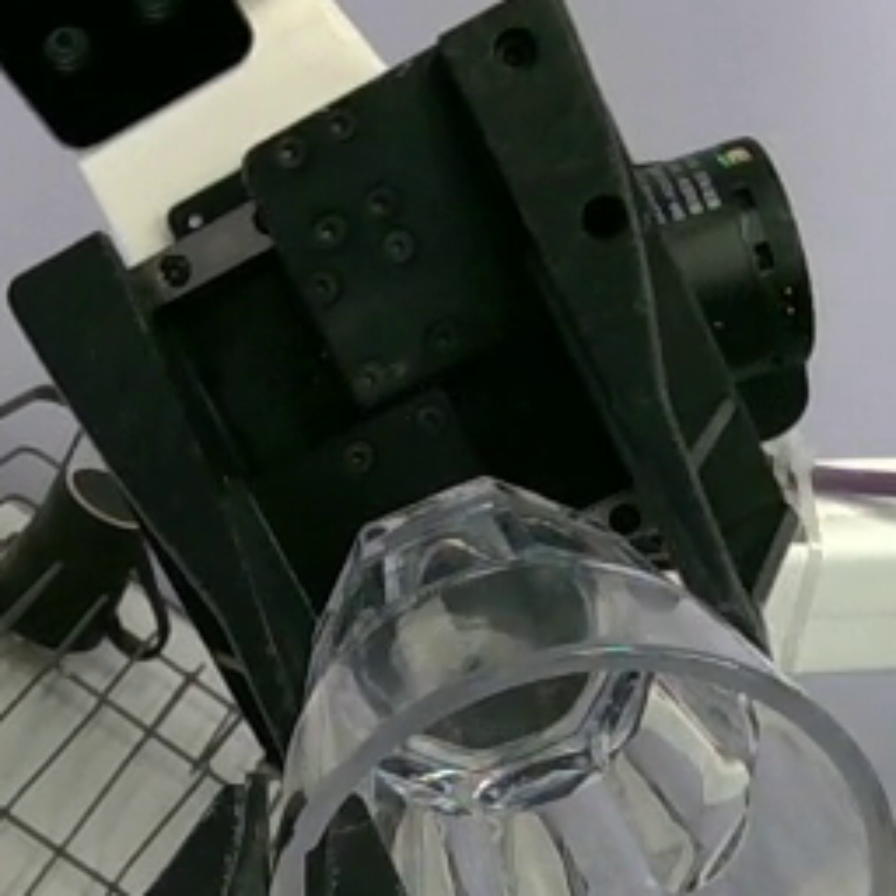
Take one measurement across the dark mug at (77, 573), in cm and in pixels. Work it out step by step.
Actual size ≈ 9.8 cm
Opposite edges: (77, 470), (77, 652)
Apparent size = 652 - 470 = 182 px
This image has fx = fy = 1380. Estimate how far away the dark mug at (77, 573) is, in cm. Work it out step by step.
Distance = focal length · actual size / apparent size = 1380 · 9.8 / 182 = 74.3 cm
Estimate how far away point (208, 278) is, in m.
0.235
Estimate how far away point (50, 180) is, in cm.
77.5
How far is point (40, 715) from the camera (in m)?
0.708
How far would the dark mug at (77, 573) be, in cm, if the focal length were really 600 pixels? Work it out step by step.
Distance = focal length · actual size / apparent size = 600 · 9.8 / 182 = 32.3 cm
